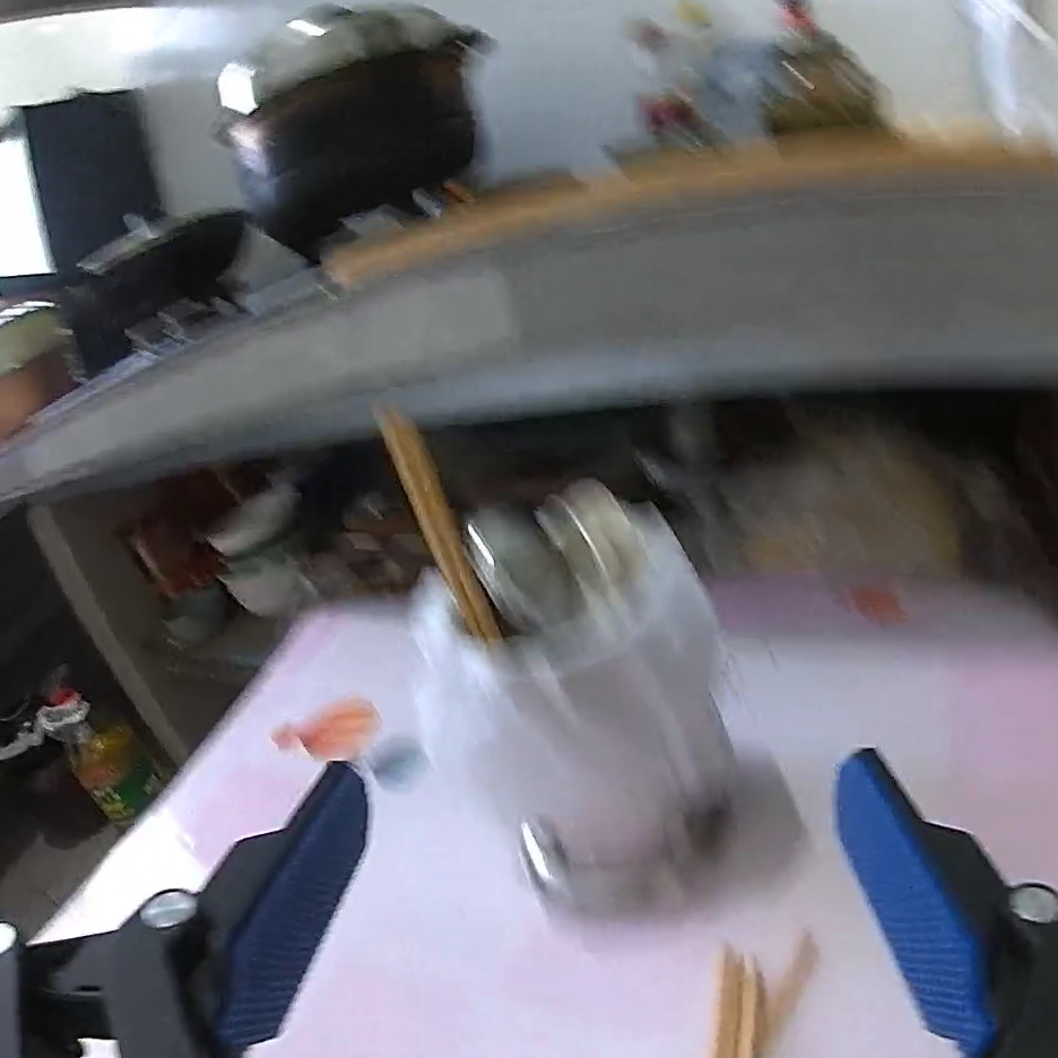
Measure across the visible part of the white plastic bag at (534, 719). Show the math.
Actual span: about 12.5 cm
Edge pixels: (426, 749), (720, 668)
Span in the image = sqrt((720 - 426)^2 + (749 - 668)^2) = 305 px
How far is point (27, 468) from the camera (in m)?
0.71
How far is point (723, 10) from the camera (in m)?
0.63
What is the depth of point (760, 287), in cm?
32.1
